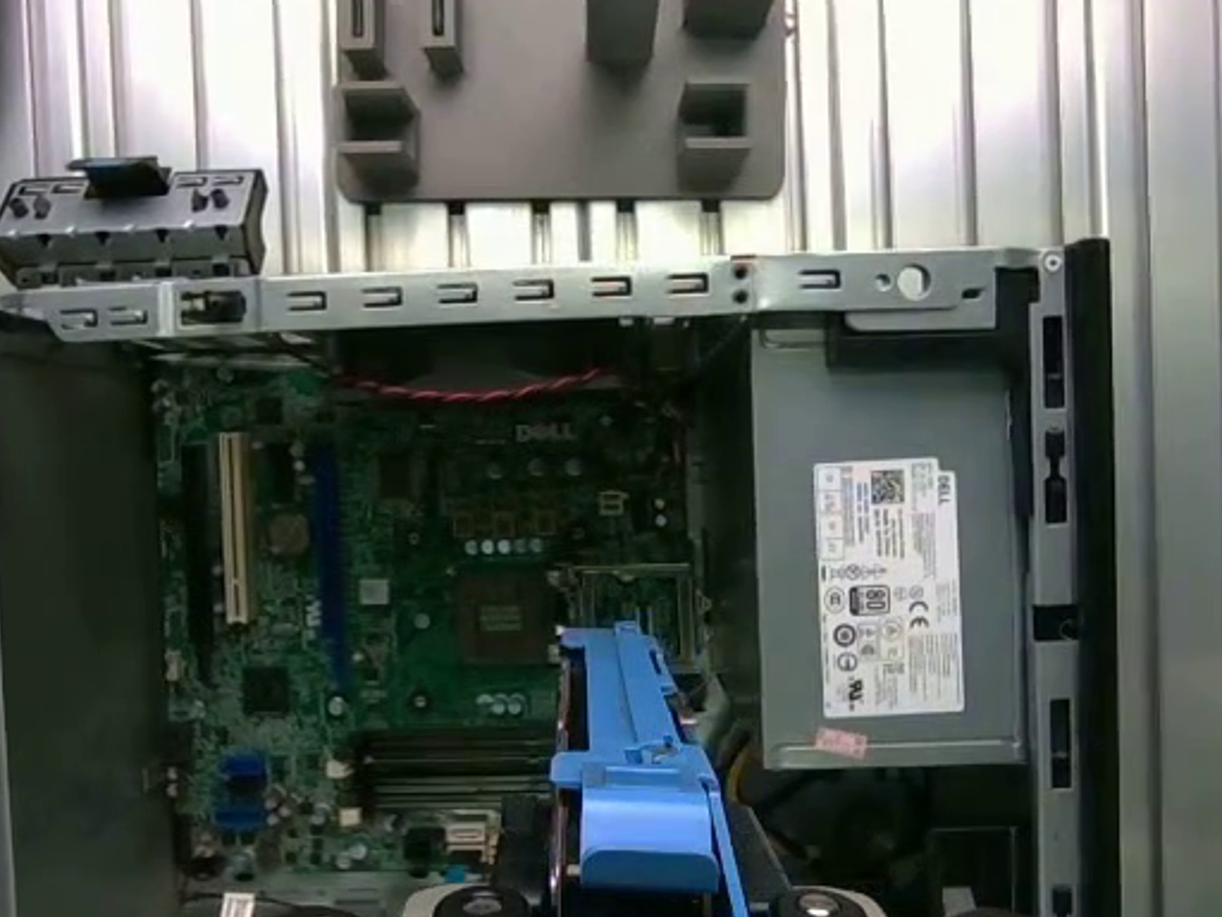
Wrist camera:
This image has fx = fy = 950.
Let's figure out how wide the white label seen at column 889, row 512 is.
0.042 m
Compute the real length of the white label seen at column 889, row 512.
0.076 m
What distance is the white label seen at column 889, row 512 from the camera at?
0.285 m
